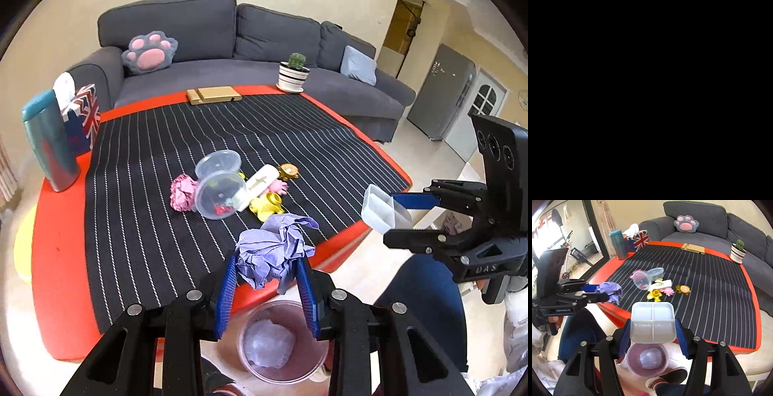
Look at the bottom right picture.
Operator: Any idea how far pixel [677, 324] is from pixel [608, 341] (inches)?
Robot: 3.1
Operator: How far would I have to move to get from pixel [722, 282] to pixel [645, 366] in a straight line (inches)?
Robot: 24.0
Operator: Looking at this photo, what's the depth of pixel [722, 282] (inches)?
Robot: 10.0
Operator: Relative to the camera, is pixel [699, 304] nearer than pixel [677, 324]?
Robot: Nope
